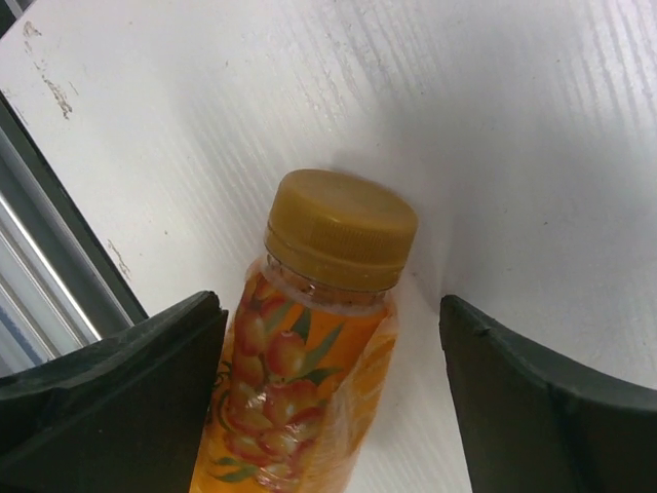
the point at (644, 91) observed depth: 0.108 meters.
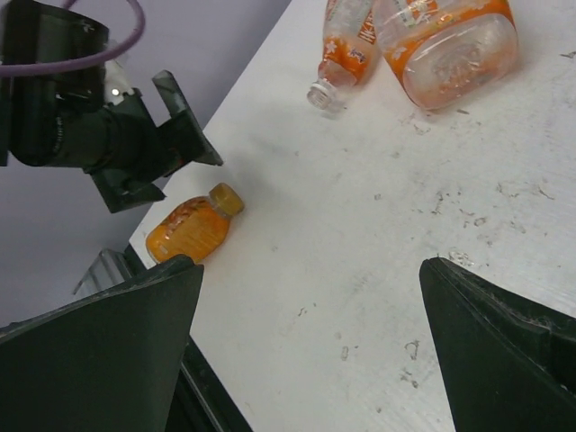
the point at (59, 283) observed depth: 0.651 meters.
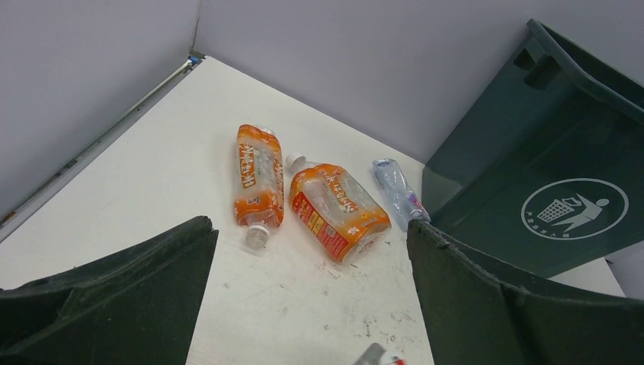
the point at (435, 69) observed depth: 0.636 meters.
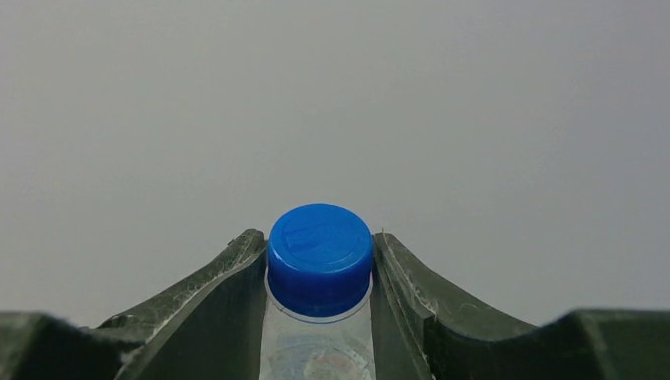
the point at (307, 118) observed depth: 0.312 meters.
